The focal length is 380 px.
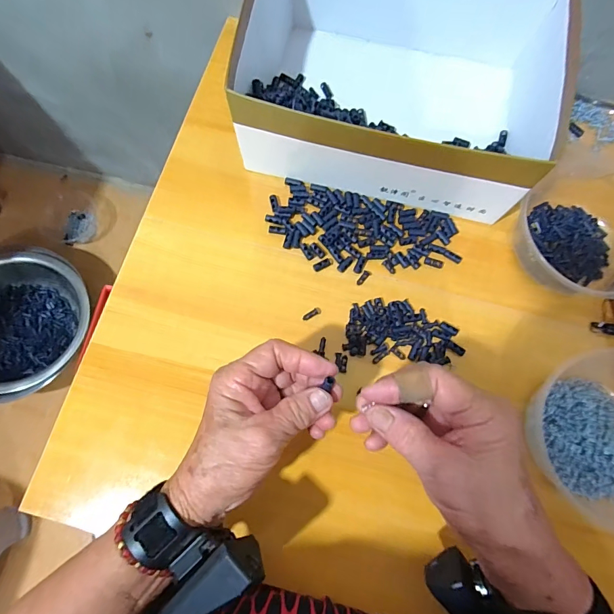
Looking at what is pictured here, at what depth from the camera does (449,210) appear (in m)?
0.402

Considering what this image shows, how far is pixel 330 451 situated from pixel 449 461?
0.148 meters

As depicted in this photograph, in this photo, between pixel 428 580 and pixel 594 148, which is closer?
pixel 428 580

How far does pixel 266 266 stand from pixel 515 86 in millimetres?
371

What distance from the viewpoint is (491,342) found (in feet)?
1.241

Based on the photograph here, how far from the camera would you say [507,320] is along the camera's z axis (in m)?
0.387

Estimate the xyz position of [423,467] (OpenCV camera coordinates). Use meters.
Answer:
(0.071, 0.097, 0.228)

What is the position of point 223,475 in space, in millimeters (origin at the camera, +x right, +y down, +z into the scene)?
(-54, 109, 243)

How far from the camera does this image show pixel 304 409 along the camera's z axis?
0.880 ft

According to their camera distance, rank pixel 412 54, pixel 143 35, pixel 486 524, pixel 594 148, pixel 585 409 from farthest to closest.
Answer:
1. pixel 143 35
2. pixel 412 54
3. pixel 594 148
4. pixel 585 409
5. pixel 486 524

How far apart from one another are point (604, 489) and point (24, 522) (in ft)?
3.173

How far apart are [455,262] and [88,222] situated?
937 mm

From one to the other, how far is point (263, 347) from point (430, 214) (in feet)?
0.826

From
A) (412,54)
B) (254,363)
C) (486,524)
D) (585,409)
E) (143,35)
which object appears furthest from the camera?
(143,35)

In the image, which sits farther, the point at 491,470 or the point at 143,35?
the point at 143,35

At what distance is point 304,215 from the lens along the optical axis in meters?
0.411

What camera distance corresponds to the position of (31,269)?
2.885ft

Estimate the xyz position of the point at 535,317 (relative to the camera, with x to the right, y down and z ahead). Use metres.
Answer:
(0.233, 0.011, 0.385)

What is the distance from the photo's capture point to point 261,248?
0.403 m

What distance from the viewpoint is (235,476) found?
24.3 centimetres

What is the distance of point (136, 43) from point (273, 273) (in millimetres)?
452

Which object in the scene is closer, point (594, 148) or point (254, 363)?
point (254, 363)

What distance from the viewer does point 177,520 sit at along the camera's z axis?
0.243 metres
